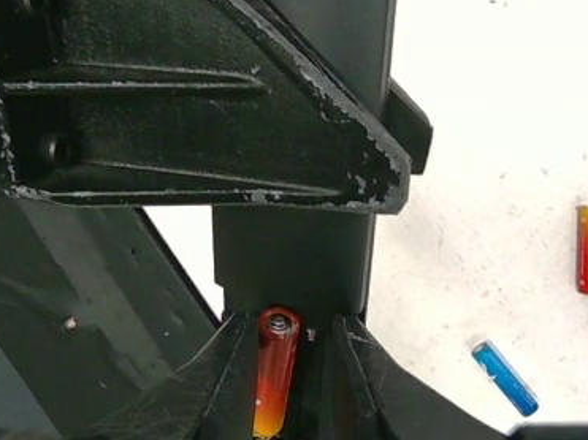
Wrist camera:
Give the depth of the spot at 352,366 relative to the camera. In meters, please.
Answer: 0.104 meters
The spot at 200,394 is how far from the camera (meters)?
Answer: 0.091 meters
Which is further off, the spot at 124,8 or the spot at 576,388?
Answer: The spot at 576,388
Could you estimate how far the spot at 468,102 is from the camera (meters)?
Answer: 0.309 meters
